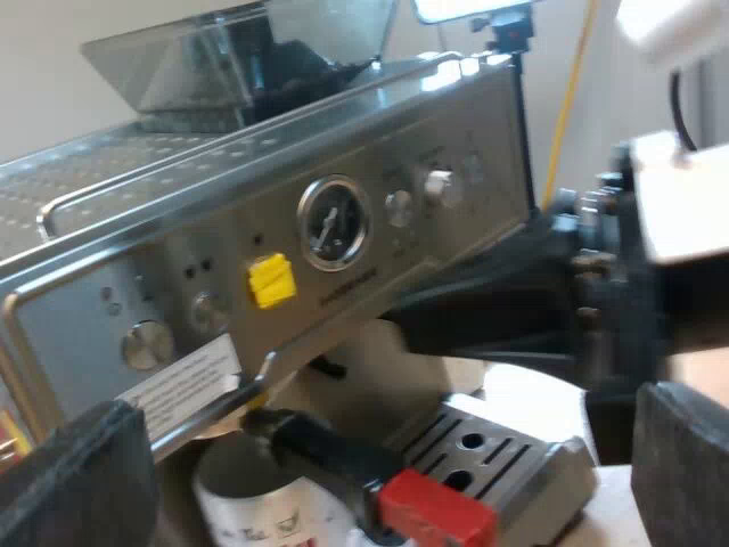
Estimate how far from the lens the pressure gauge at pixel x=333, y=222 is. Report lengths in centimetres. 32.4 cm, roughly.
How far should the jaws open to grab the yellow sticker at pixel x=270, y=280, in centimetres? It's about 2.2 cm across.
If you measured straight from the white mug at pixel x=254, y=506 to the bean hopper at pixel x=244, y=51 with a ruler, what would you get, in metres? About 0.234 m.
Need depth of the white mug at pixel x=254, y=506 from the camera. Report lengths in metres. Its depth is about 0.367 m.
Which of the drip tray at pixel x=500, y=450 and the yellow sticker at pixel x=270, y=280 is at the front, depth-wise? The yellow sticker.
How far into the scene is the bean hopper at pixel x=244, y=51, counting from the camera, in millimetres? Depth: 346 mm.
